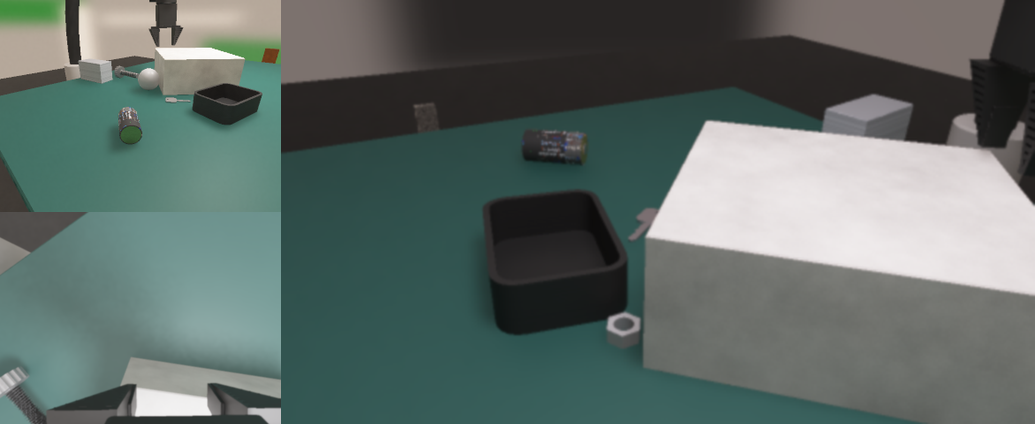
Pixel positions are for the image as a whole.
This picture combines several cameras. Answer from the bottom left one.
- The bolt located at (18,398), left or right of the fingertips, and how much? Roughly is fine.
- The horizontal offset in the image from the tool tip to the bolt located at (18,398) is 15 centimetres left.
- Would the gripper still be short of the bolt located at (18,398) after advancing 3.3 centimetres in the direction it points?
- yes
